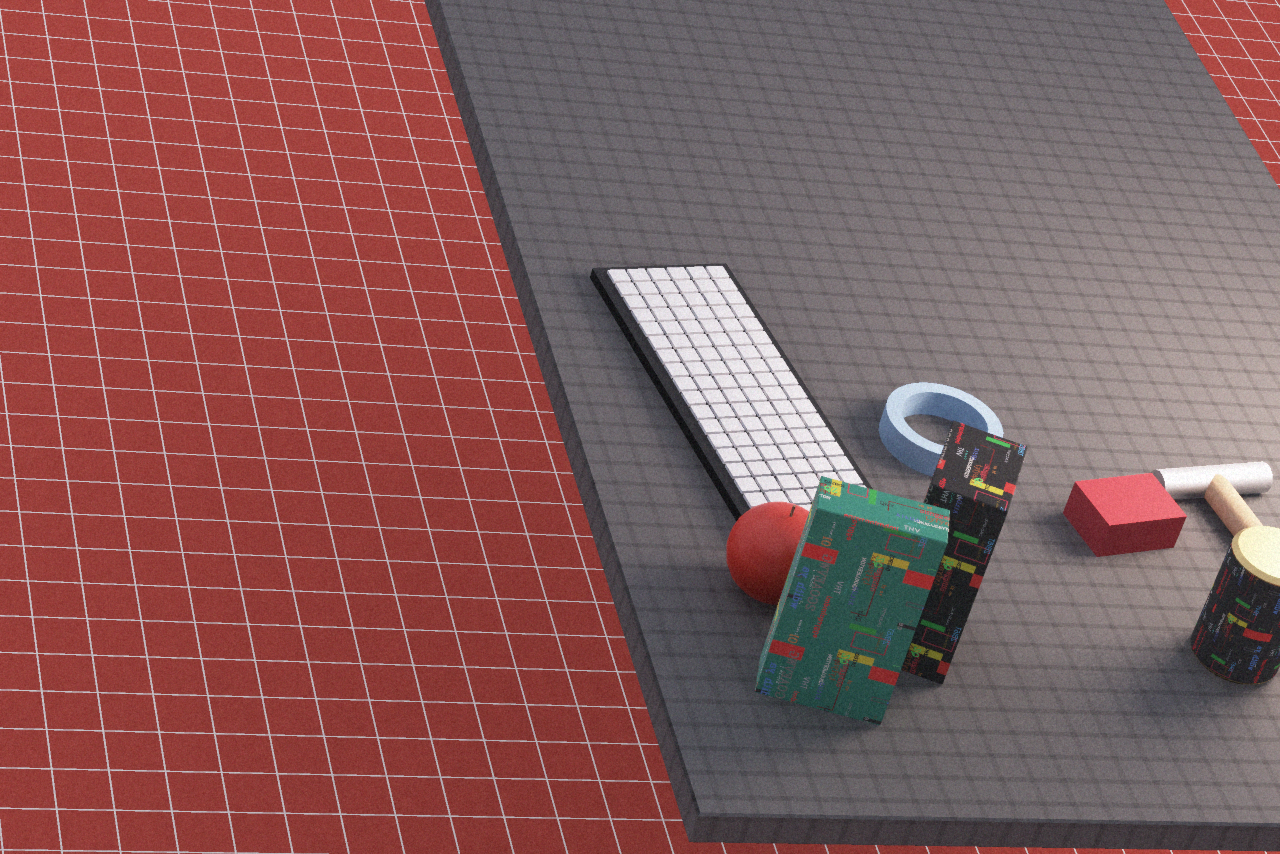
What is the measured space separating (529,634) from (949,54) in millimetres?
848

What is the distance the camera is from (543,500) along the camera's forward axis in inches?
163.20

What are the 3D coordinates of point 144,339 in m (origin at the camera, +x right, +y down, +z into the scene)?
(-0.590, -0.104, 4.212)

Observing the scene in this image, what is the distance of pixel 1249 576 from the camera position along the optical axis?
9.072 ft

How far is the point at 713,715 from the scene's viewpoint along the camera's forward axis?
2640mm

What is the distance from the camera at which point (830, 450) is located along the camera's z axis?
9.568ft

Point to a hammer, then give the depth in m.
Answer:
(1220, 489), 2.993 m

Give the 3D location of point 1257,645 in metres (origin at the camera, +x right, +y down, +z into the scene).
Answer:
(0.487, 0.172, 2.794)

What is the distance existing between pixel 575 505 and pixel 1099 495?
1.309 meters

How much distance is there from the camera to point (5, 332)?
13.645ft

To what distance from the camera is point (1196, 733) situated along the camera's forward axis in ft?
9.054

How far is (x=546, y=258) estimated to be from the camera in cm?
307.5

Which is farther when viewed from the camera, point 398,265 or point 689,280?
point 398,265

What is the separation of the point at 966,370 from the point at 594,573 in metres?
1.049

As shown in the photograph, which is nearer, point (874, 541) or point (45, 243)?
point (874, 541)

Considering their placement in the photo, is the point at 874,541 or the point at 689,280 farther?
the point at 689,280

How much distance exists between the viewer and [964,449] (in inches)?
105.59

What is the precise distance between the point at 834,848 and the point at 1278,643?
1.064 meters
